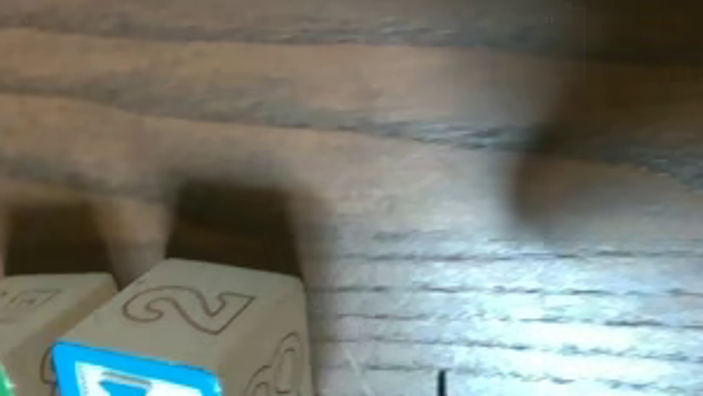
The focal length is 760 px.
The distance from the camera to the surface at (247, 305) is one hundred twenty-seven millimetres.
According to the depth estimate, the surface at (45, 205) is one hundred fifty-three millimetres from the camera.
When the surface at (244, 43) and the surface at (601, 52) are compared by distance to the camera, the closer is the surface at (601, 52).
